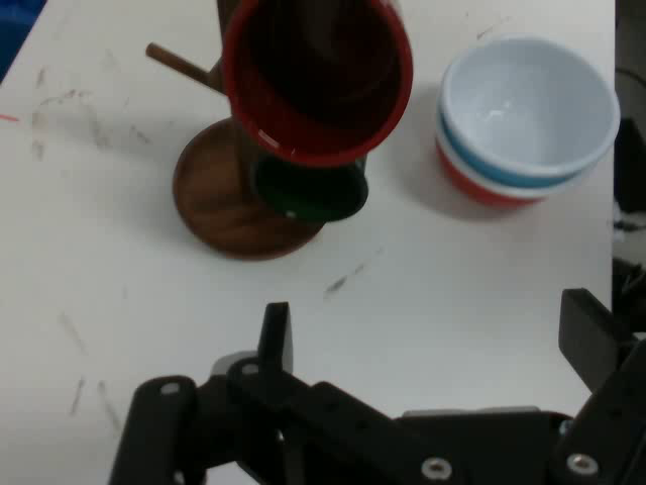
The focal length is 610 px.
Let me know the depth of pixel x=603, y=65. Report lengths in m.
0.64 m

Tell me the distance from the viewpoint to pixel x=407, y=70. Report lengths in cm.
30 cm

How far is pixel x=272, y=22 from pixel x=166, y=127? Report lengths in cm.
24 cm

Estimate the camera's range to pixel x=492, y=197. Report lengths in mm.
516 mm

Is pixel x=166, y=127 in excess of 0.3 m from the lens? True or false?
true

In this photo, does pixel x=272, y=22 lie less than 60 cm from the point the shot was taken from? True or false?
true

